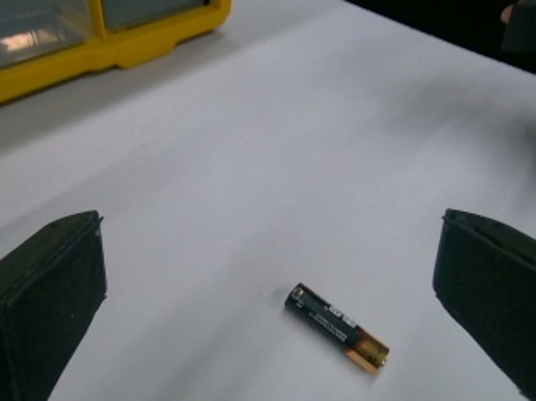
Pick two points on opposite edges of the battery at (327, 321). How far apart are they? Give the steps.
Physical size ≈ 5.0 cm
Edges: (291, 293), (382, 364)
Size in the image = sqrt((382 - 291)^2 + (364 - 293)^2) = 115 px
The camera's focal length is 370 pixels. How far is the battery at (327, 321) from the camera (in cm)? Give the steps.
Depth = focal length * physical size / size in the image = 370 * 5.0 / 115 = 16.1 cm
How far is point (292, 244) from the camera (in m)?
0.210
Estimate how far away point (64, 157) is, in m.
0.234
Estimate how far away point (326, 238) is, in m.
0.215
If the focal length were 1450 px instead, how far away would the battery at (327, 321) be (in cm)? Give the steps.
Depth = focal length * physical size / size in the image = 1450 * 5.0 / 115 = 63.0 cm
